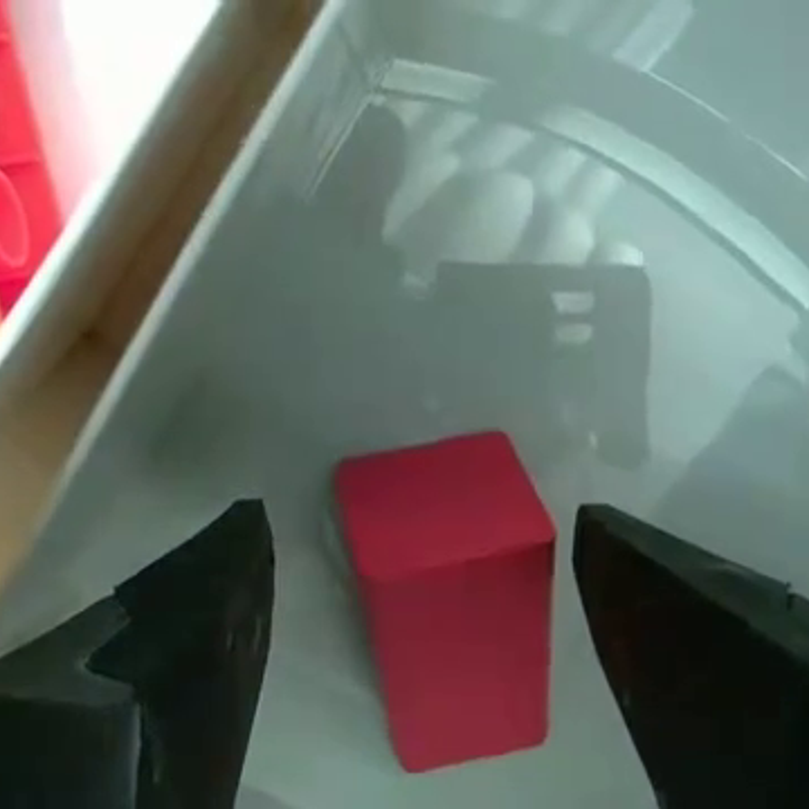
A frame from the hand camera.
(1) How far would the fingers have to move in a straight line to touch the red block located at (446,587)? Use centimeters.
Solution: 0.9 centimeters
